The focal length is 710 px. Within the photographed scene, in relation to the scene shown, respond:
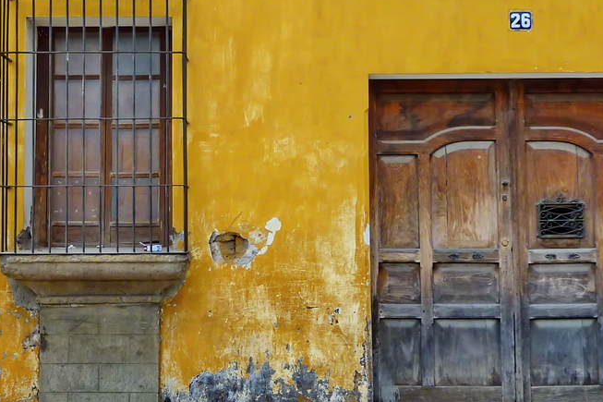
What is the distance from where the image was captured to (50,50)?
4.37 m

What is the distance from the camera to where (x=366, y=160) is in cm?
445

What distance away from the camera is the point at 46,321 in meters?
4.41

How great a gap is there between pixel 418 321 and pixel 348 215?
0.88m

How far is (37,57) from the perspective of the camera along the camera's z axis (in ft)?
15.1

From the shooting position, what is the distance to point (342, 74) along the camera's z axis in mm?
4442

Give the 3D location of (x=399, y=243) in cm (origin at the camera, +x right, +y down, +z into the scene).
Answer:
(64, 28, 473)

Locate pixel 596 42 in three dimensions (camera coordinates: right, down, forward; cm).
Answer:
(185, -99, 447)

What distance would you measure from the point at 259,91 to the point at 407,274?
1.53 metres

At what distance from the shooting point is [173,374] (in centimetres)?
447

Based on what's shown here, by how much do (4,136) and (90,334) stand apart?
1.35 metres

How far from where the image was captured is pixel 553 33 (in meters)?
4.46

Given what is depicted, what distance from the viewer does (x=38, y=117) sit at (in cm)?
454

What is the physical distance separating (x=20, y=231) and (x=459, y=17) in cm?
308

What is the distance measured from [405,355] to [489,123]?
5.29ft

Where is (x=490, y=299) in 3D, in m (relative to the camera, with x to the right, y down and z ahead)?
(1.23, 0.64, 4.73)

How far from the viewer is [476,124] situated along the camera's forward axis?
469 cm

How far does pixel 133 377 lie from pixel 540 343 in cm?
262
